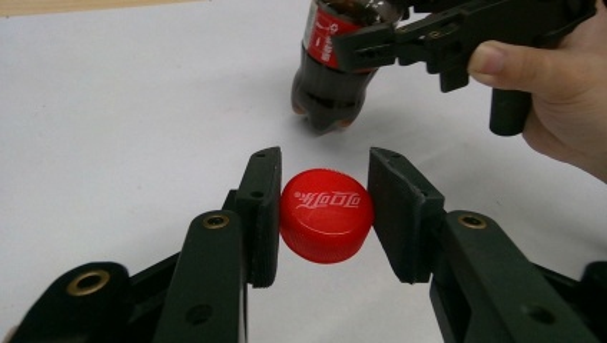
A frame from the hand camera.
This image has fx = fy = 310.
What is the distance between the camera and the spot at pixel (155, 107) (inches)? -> 10.2
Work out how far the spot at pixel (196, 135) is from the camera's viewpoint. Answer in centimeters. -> 25.2
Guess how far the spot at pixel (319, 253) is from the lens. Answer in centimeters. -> 9.2
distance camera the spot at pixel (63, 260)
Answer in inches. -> 7.1
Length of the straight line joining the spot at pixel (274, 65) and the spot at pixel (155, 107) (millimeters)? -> 129
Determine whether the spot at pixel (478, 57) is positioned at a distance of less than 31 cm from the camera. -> yes
